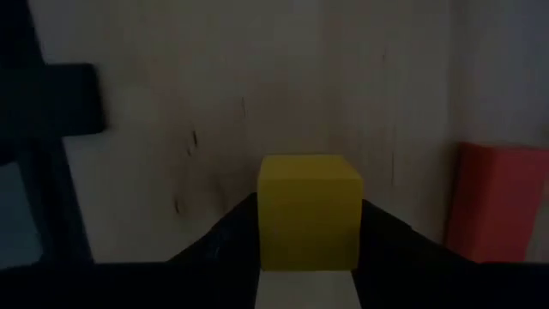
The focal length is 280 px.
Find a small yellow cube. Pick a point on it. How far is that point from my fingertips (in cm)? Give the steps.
Where the fingertips would meet: at (304, 203), depth ≈ 10.9 cm
Small yellow cube: at (310, 184), depth ≈ 7.7 cm
Ahead = object depth − fingertip depth = 7.7 − 10.9 = -3.2 cm
Right of the fingertips ≈ -0.2 cm
Down from the fingertips ≈ -1.1 cm
Straight-line distance = √(ahead² + right² + down²) = √((-3.2)² + (-0.2)² + (-1.1)²) = 3.4 cm
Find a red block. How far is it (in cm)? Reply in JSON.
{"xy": [502, 177], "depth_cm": 9.4}
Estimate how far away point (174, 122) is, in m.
0.106
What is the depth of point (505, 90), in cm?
9.8
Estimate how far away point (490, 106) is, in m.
0.100
